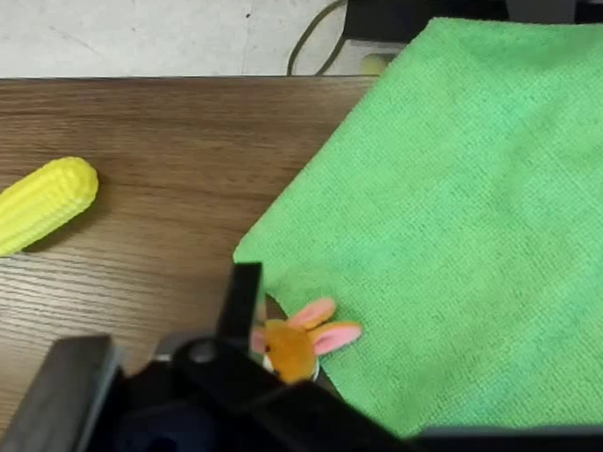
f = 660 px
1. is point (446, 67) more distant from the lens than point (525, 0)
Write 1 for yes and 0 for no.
0
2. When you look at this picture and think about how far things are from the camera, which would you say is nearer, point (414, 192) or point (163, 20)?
Point (414, 192)
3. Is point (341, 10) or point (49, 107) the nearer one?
Point (49, 107)
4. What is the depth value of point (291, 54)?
109.7 cm
